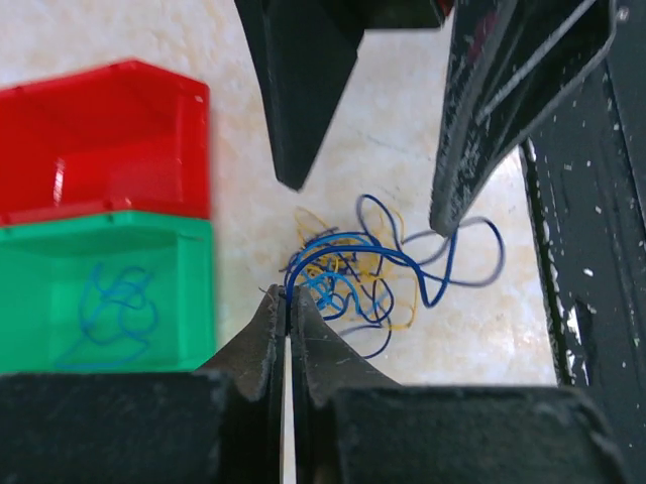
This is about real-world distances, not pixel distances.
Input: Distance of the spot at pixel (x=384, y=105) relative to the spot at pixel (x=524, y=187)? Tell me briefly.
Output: Straight line: 127mm.
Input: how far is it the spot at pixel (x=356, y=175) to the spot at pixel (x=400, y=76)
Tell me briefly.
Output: Somewhere around 93mm.
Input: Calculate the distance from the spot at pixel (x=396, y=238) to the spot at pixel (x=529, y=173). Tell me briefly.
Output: About 110mm apart.
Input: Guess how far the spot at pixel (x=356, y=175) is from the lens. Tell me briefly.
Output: Estimated at 360mm.
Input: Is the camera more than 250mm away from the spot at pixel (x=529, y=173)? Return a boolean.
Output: True
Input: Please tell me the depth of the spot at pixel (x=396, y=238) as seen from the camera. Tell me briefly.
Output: Around 347mm.
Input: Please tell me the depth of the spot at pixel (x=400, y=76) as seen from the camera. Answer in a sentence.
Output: I'd say 369mm.
